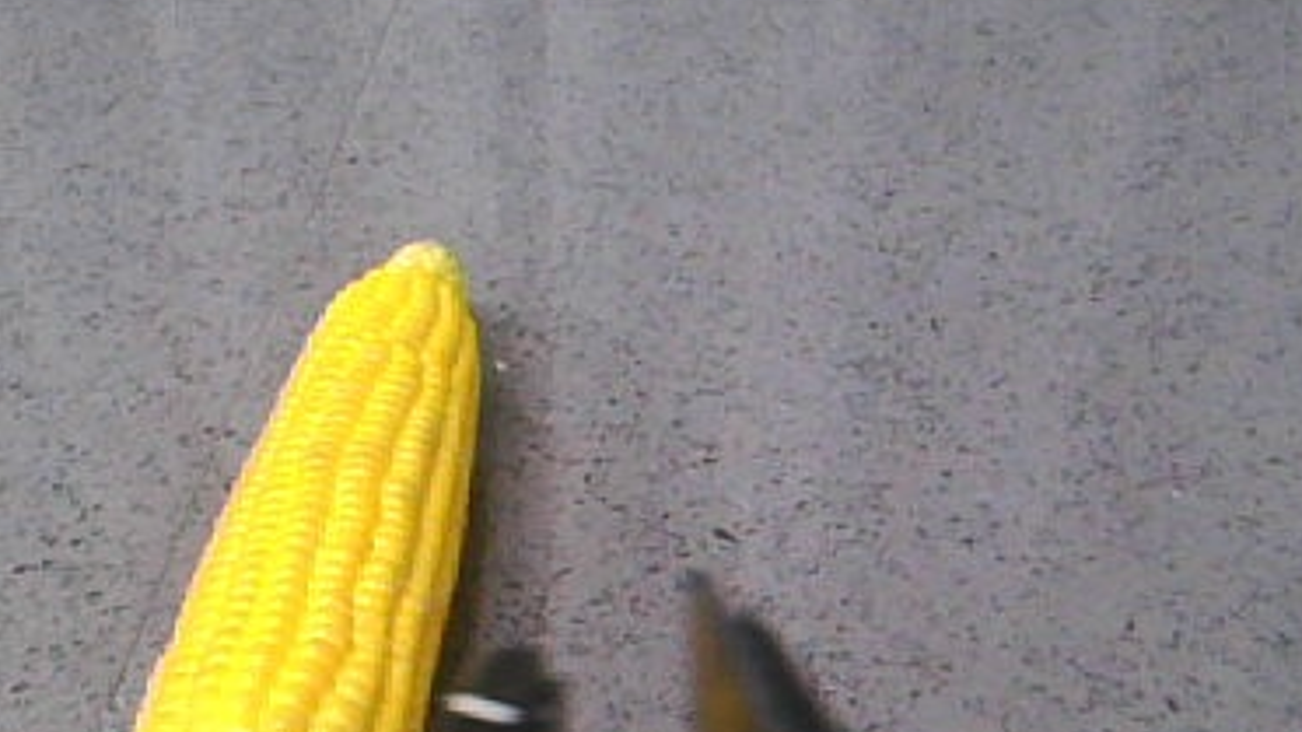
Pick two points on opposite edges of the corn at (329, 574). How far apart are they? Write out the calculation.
Real size ≈ 4.8 cm
Edge pixels: (213, 527), (444, 621)
Apparent size = √((444 - 213)² + (621 - 527)²) = 249 px
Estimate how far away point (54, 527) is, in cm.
39.2
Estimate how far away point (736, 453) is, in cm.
41.3
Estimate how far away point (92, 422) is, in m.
0.421
